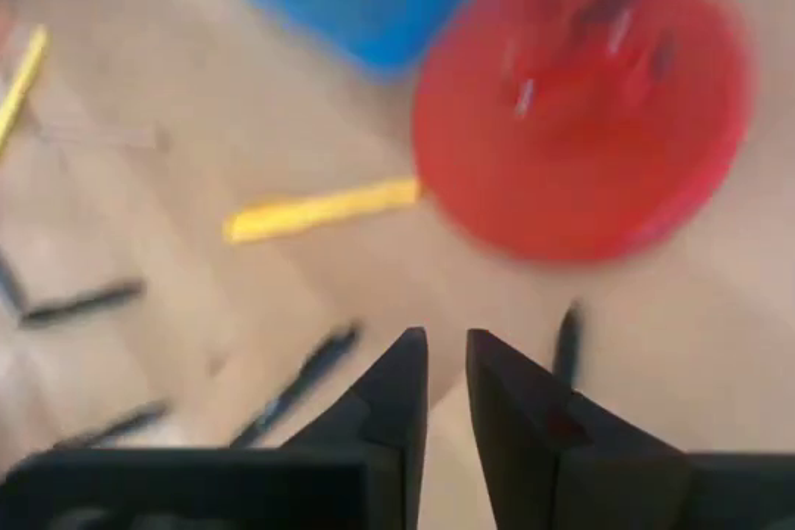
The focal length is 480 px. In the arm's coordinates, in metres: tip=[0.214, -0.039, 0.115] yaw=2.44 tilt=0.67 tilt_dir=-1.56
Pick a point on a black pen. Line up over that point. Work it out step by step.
Black pen: pixel (339, 343)
Going straight down, the gripper lands at: (555, 337)
Error right in the picture ≈ -0.119 m
Error up in the picture ≈ -0.005 m
Picture right, in the arm's axes = (cos(yaw), sin(yaw)) = (cos(2.44), sin(2.44)) = (-0.764, 0.645)
Picture up, in the arm's axes = (-sin(yaw), cos(yaw)) = (-0.645, -0.764)
Move = error right × picture right + error up × picture up = -0.119 × (-0.764, 0.645) + (-0.005) × (-0.645, -0.764) = (0.094, -0.073) m
Goal = tip + move = (0.214, -0.039) + (0.094, -0.073) = (0.308, -0.112) m
Distance to move = √(0.094² + (-0.073)²) = 0.119 m
Lined up before the move (within 0.02 m)? 0.119 ≥ 0.02, so no
